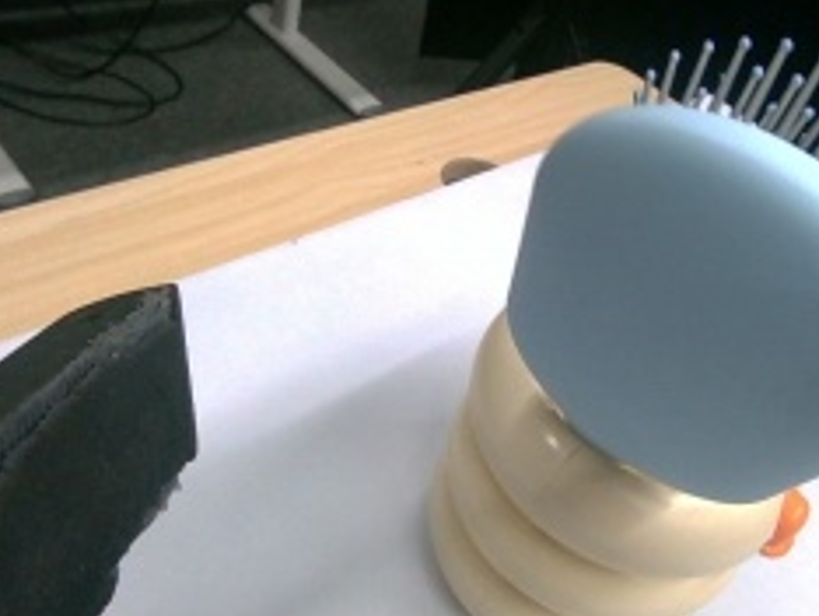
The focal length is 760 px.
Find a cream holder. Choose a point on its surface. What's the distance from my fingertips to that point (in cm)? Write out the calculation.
Where the fingertips would meet: pixel (558, 313), depth: about 11.4 cm
Cream holder: pixel (589, 554), depth: about 20.7 cm
Ahead = object depth - fingertip depth = 20.7 - 11.4 = 9.3 cm
Right of the fingertips: about 1.7 cm
Down from the fingertips: about 7.2 cm
Straight-line distance = sqrt(ahead^2 + right^2 + down^2) = sqrt(9.3^2 + 1.7^2 + 7.2^2) = 11.9 cm
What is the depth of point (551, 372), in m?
0.173
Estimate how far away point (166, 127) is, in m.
1.483
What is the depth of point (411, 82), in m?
1.838
